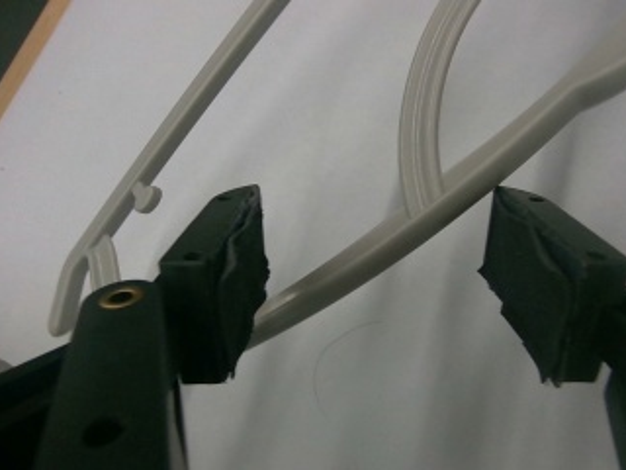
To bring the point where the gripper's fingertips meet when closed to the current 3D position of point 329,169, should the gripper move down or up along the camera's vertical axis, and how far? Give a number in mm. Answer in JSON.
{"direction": "up", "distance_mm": 31}

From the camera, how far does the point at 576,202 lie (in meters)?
0.134

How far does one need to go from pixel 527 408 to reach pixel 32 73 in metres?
0.410

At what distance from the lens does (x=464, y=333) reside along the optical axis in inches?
5.37

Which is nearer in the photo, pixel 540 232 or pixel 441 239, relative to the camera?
pixel 540 232

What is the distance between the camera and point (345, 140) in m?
0.188

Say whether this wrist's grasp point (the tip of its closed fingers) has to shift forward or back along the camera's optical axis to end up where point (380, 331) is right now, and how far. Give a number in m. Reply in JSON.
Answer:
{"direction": "forward", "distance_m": 0.040}

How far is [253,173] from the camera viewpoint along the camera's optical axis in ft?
0.676

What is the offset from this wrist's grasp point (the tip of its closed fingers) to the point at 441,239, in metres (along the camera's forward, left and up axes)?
(0.041, -0.028, 0.000)

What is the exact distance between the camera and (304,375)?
15.8 cm

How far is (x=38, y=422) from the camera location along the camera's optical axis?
7.0 centimetres

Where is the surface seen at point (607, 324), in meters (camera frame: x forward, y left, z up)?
(0.068, -0.050, -0.015)

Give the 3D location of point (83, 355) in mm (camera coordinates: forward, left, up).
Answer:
(64, 33, -17)

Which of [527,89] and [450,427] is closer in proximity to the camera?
[450,427]

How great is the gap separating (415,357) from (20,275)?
0.784ft

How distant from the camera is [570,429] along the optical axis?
114 millimetres

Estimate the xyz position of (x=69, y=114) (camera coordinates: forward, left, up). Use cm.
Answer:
(30.4, 16.6, 8.3)

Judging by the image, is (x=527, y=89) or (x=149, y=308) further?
(x=527, y=89)

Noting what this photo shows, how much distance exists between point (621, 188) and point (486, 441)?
9.1cm

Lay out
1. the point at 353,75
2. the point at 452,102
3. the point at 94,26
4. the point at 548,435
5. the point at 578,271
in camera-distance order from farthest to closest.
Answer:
1. the point at 94,26
2. the point at 353,75
3. the point at 452,102
4. the point at 548,435
5. the point at 578,271

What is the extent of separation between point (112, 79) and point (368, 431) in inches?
10.92

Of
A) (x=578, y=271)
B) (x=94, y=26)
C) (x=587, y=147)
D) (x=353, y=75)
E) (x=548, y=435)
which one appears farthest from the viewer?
(x=94, y=26)

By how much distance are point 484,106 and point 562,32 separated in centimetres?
4.2

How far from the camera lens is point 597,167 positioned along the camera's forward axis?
0.442 ft

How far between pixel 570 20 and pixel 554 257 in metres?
0.133

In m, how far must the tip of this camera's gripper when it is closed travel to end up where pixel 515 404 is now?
0.066

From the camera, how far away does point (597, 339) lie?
70 millimetres
